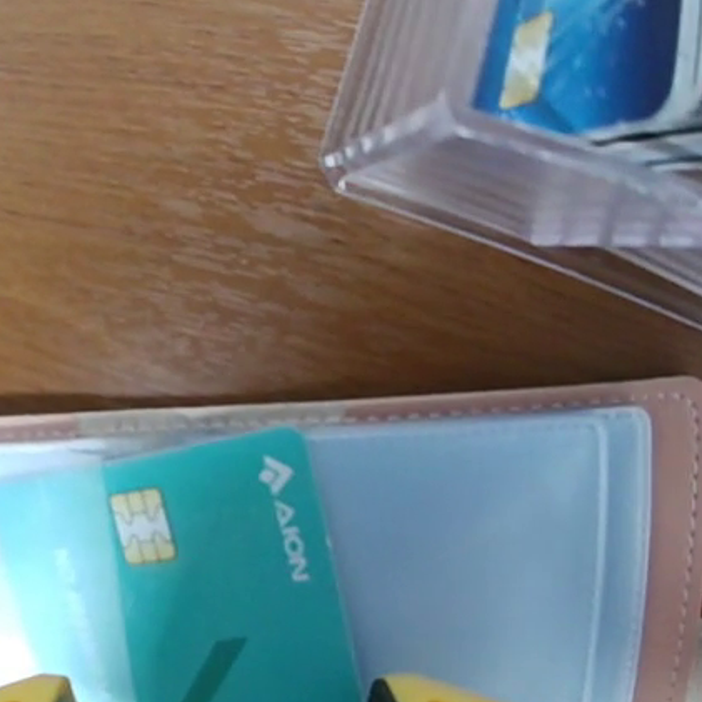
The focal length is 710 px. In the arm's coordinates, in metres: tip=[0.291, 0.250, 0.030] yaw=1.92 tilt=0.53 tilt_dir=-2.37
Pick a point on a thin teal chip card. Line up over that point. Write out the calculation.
Thin teal chip card: pixel (242, 606)
Going straight down, the gripper lands at: (282, 647)
Offset right in the image: about -0.006 m
Offset up in the image: about 0.006 m
Image right, in the arm's axes = (cos(yaw), sin(yaw)) = (cos(1.92), sin(1.92)) = (-0.342, 0.940)
Image up, in the arm's axes = (-sin(yaw), cos(yaw)) = (-0.940, -0.342)
Move = offset right * image right + offset up * image up = -0.006 * (-0.342, 0.940) + 0.006 * (-0.940, -0.342) = (-0.004, -0.008) m
Target = tip + move = (0.291, 0.250) + (-0.004, -0.008) = (0.287, 0.242) m
Length of the move = sqrt((-0.004)^2 + (-0.008)^2) = 0.009 m
Already lined up (within 0.02 m)? 0.009 < 0.02, so yes
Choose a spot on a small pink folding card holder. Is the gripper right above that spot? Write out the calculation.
Small pink folding card holder: pixel (681, 554)
Going straight down, the gripper lands at: (282, 647)
Offset right in the image: about 0.066 m
Offset up in the image: about 0.013 m
Image right, in the arm's axes = (cos(yaw), sin(yaw)) = (cos(1.92), sin(1.92)) = (-0.342, 0.940)
Image up, in the arm's axes = (-sin(yaw), cos(yaw)) = (-0.940, -0.342)
Move = offset right * image right + offset up * image up = 0.066 * (-0.342, 0.940) + 0.013 * (-0.940, -0.342) = (-0.035, 0.058) m
Target = tip + move = (0.291, 0.250) + (-0.035, 0.058) = (0.256, 0.308) m
Length of the move = sqrt((-0.035)^2 + 0.058^2) = 0.068 m
Lined up (within 0.02 m)? 0.068 >= 0.02, so no
